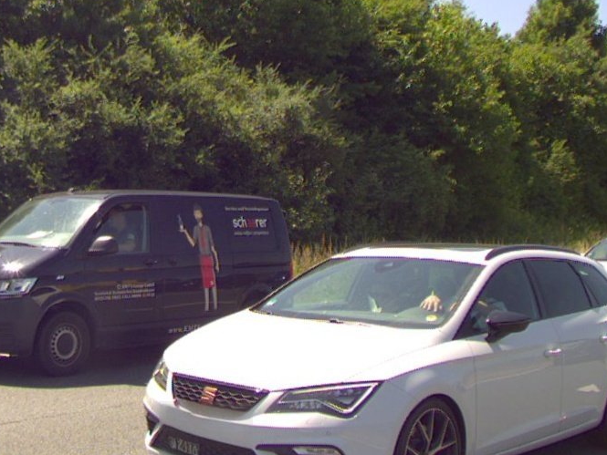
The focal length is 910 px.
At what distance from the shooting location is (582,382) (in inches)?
254

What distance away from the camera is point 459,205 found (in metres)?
32.2

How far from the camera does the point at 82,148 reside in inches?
820

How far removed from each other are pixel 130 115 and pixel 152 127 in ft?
1.92

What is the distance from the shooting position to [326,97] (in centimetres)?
2699

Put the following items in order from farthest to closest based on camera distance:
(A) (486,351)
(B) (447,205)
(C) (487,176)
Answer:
(C) (487,176) → (B) (447,205) → (A) (486,351)

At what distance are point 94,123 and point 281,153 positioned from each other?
5.89 meters

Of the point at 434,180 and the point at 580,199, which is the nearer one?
the point at 434,180

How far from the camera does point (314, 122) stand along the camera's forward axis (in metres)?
26.9

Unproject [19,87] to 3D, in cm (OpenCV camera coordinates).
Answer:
(-643, -311, 1993)

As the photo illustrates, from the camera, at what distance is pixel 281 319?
570 centimetres

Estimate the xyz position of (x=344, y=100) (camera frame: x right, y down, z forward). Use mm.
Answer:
(1332, -4349, 33481)

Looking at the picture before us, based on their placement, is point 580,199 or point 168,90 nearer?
point 168,90

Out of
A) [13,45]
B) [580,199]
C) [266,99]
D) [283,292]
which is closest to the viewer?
[283,292]

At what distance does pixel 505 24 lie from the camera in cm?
4854

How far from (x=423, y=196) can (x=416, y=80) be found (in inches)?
178

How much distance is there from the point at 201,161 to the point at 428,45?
15003 mm

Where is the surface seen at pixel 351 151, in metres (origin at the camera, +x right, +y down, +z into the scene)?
(1.43, -2.33, 30.24)

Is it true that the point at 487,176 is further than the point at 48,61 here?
Yes

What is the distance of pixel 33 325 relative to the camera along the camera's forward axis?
8682mm

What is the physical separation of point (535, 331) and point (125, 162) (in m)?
16.5

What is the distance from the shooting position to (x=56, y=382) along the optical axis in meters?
8.51

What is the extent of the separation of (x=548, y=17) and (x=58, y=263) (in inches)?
2024
